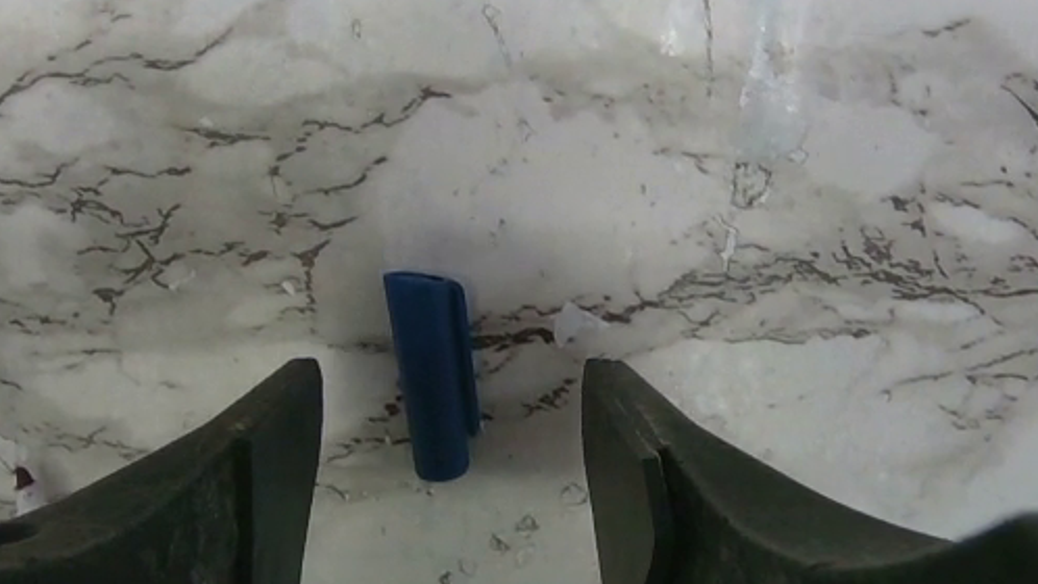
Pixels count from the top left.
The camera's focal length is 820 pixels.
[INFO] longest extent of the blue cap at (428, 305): 4.1 cm
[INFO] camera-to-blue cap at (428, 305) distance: 15.3 cm
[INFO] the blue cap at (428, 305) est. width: 1.4 cm
